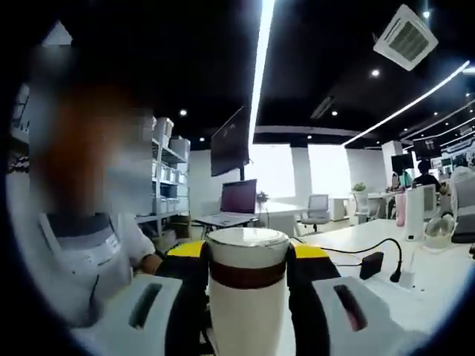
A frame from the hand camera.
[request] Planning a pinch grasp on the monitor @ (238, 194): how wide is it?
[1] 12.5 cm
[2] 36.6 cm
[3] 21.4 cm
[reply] 3
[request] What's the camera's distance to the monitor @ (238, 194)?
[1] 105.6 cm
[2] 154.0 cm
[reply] 1
